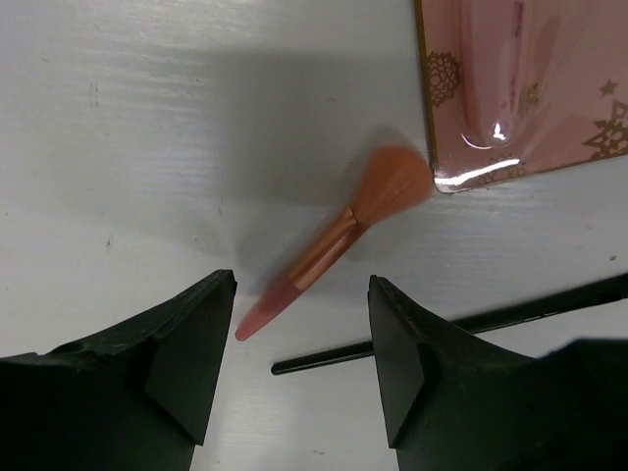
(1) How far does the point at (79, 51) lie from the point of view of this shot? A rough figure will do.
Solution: ~0.11 metres.
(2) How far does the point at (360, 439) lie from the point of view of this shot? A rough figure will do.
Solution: ~0.26 metres.
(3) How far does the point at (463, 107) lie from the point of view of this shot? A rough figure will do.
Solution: ~0.12 metres.
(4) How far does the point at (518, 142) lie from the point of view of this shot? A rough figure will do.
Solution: ~0.13 metres.
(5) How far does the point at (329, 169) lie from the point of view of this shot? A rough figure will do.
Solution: ~0.13 metres.
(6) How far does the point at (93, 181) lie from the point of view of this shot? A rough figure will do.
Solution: ~0.14 metres.
